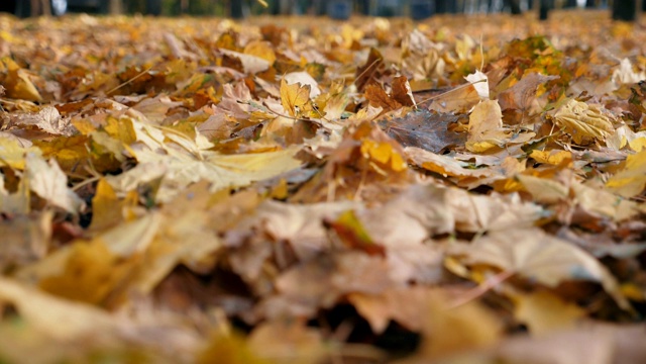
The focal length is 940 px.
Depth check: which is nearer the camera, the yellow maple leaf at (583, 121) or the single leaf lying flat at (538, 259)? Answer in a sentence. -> That would be the single leaf lying flat.
